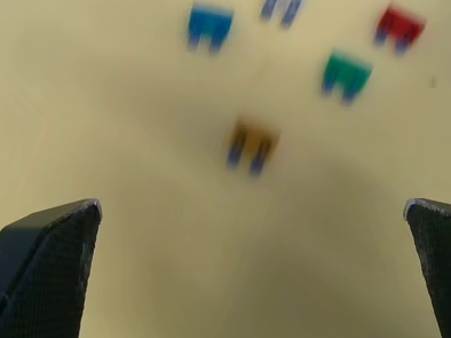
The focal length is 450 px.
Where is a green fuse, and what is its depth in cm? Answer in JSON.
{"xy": [345, 71], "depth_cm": 18.9}
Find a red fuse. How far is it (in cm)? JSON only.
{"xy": [396, 24], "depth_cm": 19.7}
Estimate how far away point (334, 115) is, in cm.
18.6
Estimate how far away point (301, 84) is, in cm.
19.1
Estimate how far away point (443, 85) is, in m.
0.19
